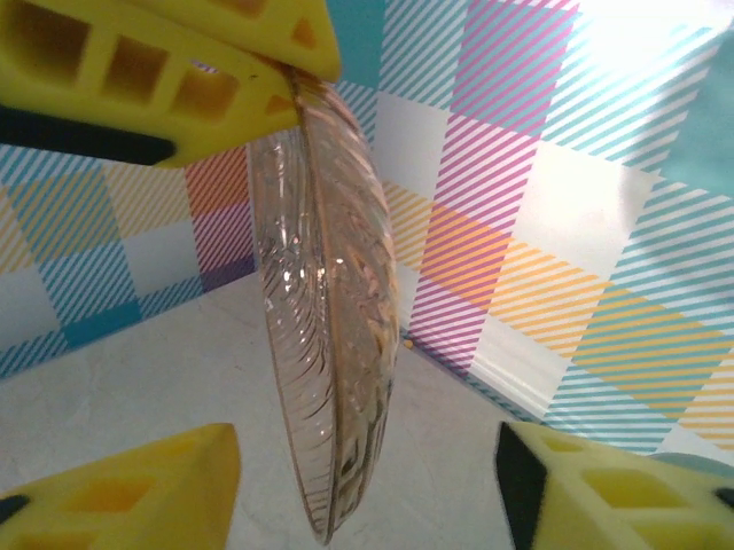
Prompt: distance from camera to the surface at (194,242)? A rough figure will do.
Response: 23 inches

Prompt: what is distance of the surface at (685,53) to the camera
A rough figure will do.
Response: 11 inches

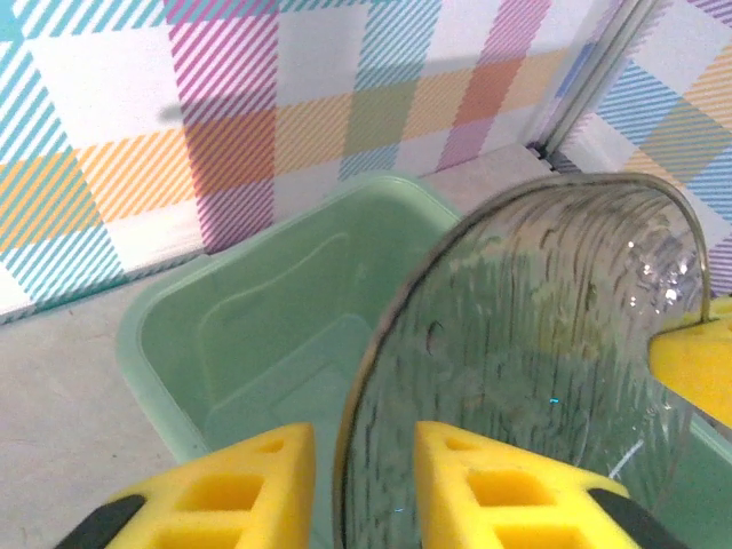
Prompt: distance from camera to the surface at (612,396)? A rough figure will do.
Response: 7 inches

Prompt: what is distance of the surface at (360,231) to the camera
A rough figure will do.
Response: 16 inches

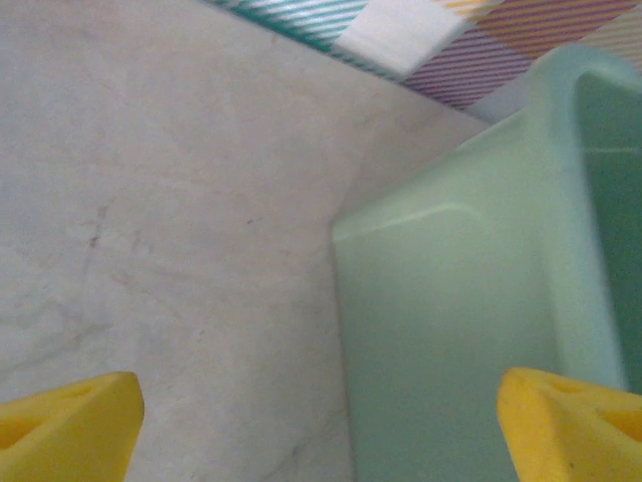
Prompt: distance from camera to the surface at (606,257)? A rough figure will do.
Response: 13 inches

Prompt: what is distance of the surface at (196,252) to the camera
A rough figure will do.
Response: 10 inches

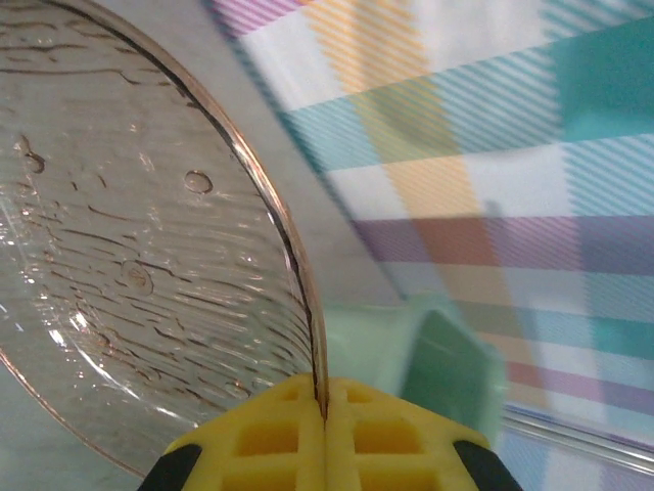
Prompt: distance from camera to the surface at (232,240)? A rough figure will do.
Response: 4 inches

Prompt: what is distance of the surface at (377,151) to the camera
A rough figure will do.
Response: 17 inches

